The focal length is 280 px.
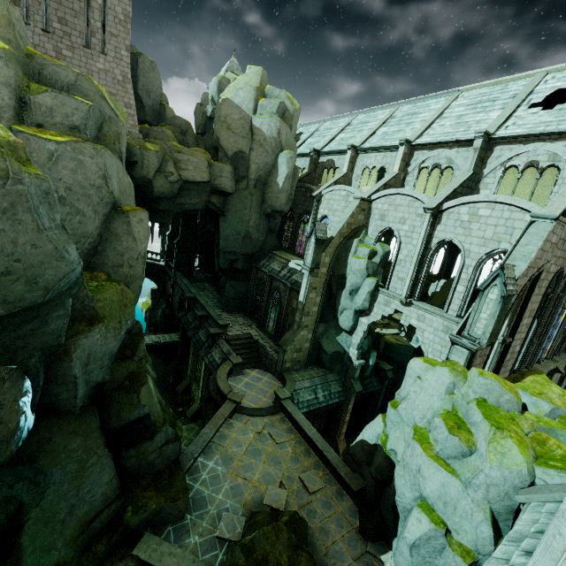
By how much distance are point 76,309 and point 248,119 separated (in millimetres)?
22929

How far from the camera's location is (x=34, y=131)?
11.0 m

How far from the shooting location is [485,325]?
11.9m

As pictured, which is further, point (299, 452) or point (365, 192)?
point (365, 192)

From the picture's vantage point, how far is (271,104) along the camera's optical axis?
2586 centimetres

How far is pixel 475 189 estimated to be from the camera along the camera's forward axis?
64.3 feet

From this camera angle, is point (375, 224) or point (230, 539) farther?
point (375, 224)

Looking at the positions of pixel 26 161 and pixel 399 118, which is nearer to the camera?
pixel 26 161

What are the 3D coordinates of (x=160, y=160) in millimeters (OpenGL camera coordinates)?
(-9549, 9549, -22062)

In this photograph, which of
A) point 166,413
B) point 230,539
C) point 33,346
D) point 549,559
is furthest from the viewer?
point 166,413

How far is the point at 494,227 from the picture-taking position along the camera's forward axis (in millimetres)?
15727

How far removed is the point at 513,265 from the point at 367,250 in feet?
34.9

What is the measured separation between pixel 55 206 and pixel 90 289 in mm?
5069

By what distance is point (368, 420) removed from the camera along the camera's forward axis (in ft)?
92.3

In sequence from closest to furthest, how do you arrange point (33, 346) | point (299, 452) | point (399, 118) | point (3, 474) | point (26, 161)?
point (26, 161) < point (33, 346) < point (3, 474) < point (299, 452) < point (399, 118)

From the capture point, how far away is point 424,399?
12938mm

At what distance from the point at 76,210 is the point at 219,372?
46.7ft

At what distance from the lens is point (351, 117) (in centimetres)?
3462

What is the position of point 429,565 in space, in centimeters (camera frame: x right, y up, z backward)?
(536, -1035, -1037)

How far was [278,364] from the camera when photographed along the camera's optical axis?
23.5m

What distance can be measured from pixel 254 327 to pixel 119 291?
17781mm

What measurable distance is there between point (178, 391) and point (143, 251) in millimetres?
21105

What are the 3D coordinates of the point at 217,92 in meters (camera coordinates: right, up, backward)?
(-7.72, 22.62, -33.59)
